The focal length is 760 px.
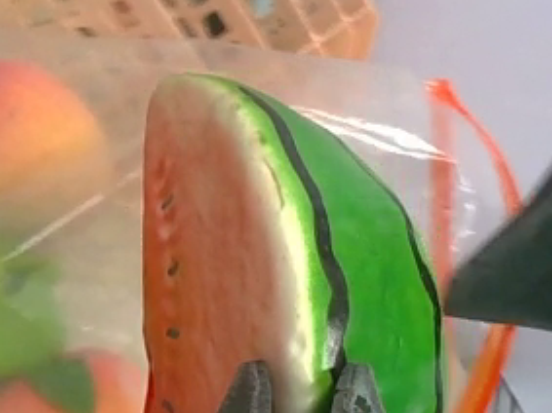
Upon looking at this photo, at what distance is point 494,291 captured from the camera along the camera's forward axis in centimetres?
22.2

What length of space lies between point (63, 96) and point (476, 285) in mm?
180

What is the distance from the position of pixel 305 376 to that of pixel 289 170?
38 mm

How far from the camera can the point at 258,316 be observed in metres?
0.13

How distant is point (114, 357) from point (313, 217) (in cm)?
15.8

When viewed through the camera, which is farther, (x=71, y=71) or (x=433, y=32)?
(x=433, y=32)

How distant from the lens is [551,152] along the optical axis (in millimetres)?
664

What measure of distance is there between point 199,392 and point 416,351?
0.05 meters

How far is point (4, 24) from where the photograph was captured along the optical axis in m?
0.40

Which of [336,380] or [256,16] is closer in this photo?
[336,380]

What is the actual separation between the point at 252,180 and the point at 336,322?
0.097ft

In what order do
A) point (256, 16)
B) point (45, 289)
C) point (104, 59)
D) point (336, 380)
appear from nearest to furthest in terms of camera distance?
point (336, 380) < point (45, 289) < point (104, 59) < point (256, 16)

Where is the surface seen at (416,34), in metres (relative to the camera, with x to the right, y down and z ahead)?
(0.125, -0.152, 0.669)

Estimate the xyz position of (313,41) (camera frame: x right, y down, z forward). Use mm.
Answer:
(26, -108, 509)

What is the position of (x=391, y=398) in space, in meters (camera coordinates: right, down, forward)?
(0.024, 0.039, 0.152)

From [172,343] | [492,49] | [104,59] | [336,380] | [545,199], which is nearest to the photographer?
[336,380]

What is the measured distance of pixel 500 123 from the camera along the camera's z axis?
0.67 meters

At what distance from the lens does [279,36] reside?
1.691 feet

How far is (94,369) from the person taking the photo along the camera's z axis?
0.859ft

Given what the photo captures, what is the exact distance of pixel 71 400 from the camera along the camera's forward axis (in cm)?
25.0

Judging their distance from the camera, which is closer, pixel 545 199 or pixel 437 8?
pixel 545 199

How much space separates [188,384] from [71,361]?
12.5 cm

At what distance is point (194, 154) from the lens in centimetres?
15.2
